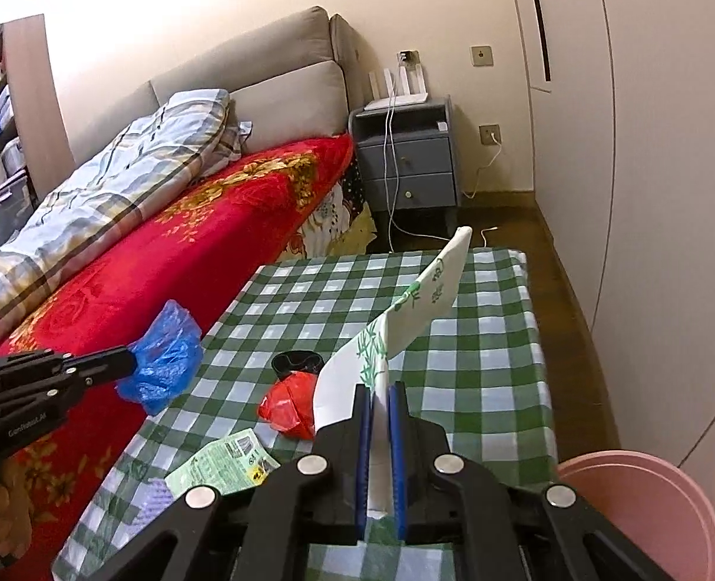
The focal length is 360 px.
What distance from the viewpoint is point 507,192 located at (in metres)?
1.451

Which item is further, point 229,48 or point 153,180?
point 229,48

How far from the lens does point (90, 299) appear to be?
1.550 ft

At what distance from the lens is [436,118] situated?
1.146 m

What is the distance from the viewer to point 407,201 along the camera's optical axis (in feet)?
4.045

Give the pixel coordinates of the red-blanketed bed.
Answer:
(155, 287)

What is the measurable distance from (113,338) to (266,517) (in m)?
0.465

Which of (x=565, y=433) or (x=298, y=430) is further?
(x=565, y=433)

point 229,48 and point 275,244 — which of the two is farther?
point 229,48

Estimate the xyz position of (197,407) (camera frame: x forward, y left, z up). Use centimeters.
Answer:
(41.1, 20.7, -14.6)

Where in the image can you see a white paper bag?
[409,322]

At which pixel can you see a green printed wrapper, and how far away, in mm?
(220,466), 302 mm

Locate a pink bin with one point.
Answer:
(668, 517)

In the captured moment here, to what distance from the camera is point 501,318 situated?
0.429m

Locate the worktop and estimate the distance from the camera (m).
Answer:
[485,346], 0.397 m

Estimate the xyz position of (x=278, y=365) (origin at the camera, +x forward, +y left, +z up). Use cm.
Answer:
(41.4, 9.4, -8.7)

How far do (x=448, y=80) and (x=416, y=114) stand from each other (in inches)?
11.99

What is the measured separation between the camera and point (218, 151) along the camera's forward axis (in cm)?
115.1

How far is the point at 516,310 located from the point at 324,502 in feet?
1.380

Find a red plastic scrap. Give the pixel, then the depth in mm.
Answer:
(289, 405), 346 mm

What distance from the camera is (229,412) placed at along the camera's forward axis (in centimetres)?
39.4

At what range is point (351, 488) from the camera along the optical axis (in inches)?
2.71

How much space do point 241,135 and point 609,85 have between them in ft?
3.958
